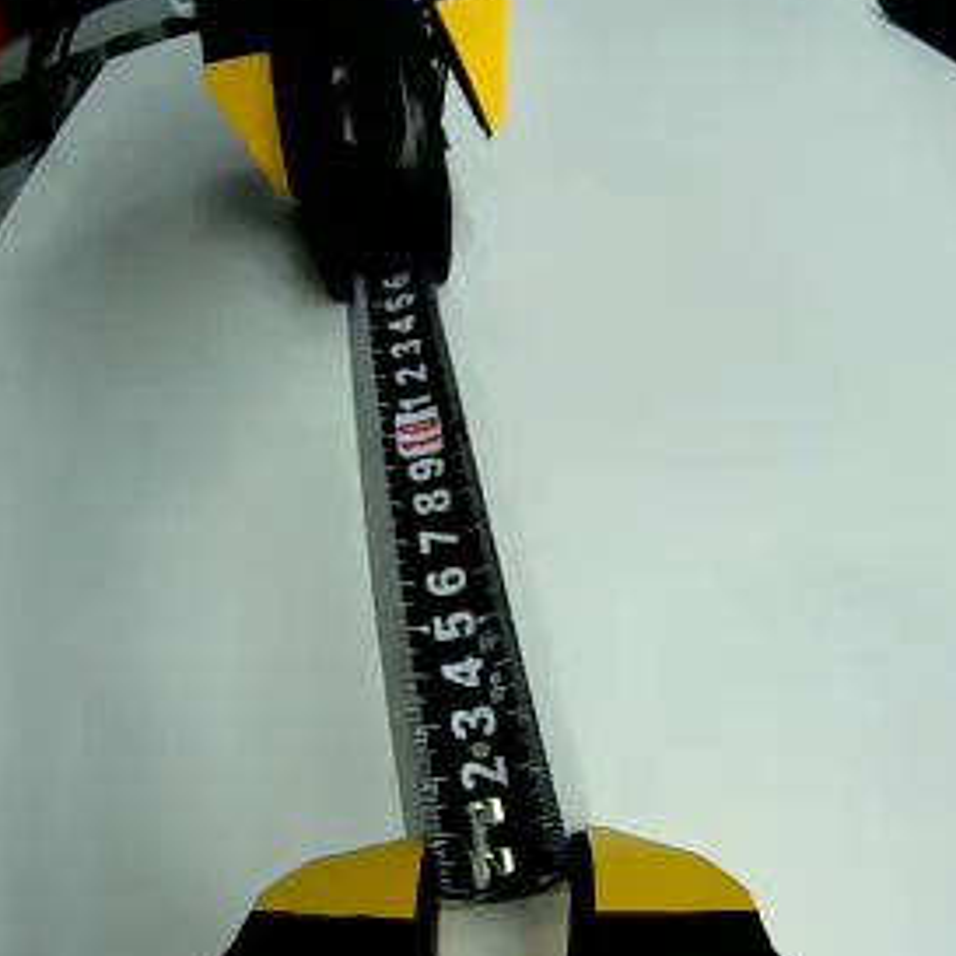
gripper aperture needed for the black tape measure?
Around 1.0 inches across.
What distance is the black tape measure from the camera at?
It's roughly 4.5 inches from the lens.
